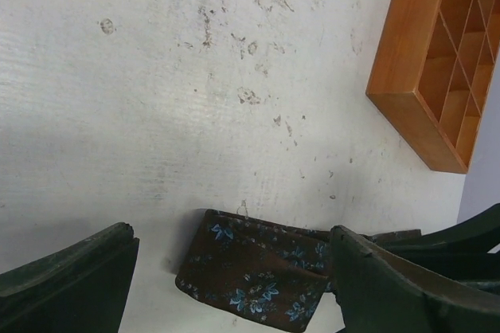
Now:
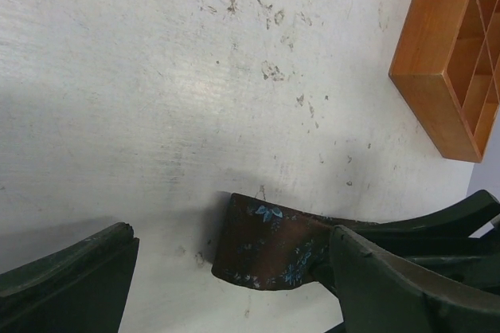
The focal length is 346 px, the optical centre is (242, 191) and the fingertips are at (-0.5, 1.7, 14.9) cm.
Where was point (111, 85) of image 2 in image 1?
[97, 114]
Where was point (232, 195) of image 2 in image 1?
[207, 211]
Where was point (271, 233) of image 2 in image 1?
[248, 246]
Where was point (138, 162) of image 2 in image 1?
[124, 181]
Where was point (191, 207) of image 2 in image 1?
[175, 221]
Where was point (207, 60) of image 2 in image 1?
[185, 88]
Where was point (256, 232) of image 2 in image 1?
[233, 245]
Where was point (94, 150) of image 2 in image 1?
[83, 171]
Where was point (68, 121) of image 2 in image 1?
[60, 147]
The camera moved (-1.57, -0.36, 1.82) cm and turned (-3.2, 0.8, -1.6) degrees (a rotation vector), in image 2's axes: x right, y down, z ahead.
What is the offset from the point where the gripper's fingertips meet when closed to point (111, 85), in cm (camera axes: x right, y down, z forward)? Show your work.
In image 1: (97, 114)
Lens distortion: small
With the camera's turn undone = (97, 114) rotated by (3.2, -0.8, 1.6) degrees = (92, 89)
Shift in x = 92 − 111 = -19 px
Pixels from centre = 92 − 242 = -150 px
Depth = (focal length × move right − pixels from centre × move ahead) ÷ shift = (346 × (-1.57) − (-150) × 1.82) ÷ (-19) = (-543.22 − (-273)) ÷ (-19) = -270.22 ÷ (-19) = 14.2 cm
Right of the camera = (x − centre x) × depth ÷ focal length = (111 − 242) × 14.2 ÷ 346 = -5.4 cm
Down from the camera = (y − centre y) × depth ÷ focal length = (85 − 191) × 14.2 ÷ 346 = -4.4 cm
From the fingertips = (right, down, depth) − fingertips = (-5.4, -4.4, 14.2) − (-0.5, 1.7, 14.9) = (-4.9, -6.1, -0.7) cm
Would closing now pinch that exact spot? no
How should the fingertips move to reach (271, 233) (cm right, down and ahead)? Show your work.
In image 1: (248, 246)
Lens distortion: small
With the camera's turn undone = (248, 246) rotated by (3.2, -0.8, 1.6) degrees = (242, 226)
Shift in x = 242 − 271 = -29 px
Pixels from centre = 242 − 242 = 0 px
Depth = (focal length × move right − pixels from centre × move ahead) ÷ shift = (346 × (-1.57) − 0 × 1.82) ÷ (-29) = (-543.22 − 0) ÷ (-29) = -543.22 ÷ (-29) = 18.7 cm
Right of the camera = (x − centre x) × depth ÷ focal length = (271 − 242) × 18.7 ÷ 346 = 1.6 cm
Down from the camera = (y − centre y) × depth ÷ focal length = (233 − 191) × 18.7 ÷ 346 = 2.3 cm
From the fingertips = (right, down, depth) − fingertips = (1.6, 2.3, 18.7) − (-0.5, 1.7, 14.9) = (2.1, 0.6, 3.8) cm
Would closing now pinch that exact spot? no
